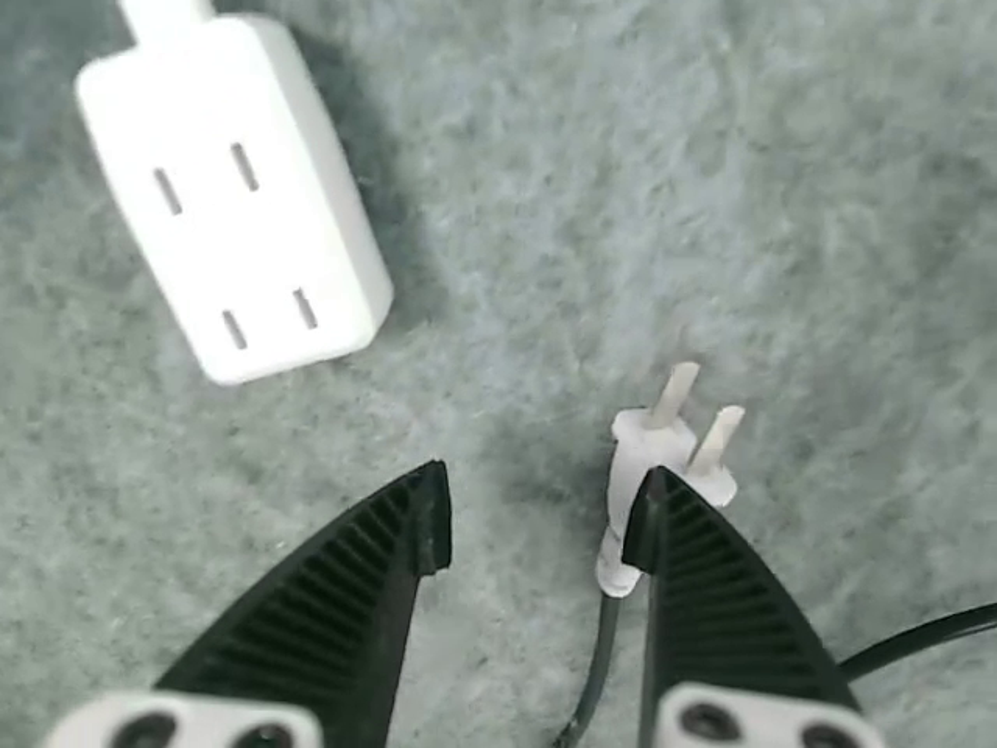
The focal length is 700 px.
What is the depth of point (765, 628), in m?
0.089
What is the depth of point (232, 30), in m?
0.093
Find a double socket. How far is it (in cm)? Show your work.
Position in the image: (236, 194)
Edge pixels: (126, 221), (336, 135)
Size in pixels = √((336 − 126)² + (221 − 135)²) = 227 px
Physical size ≈ 3.3 cm
Distance = focal length × physical size ÷ size in pixels = 700 × 3.3 ÷ 227 = 10.2 cm
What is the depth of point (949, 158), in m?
0.117
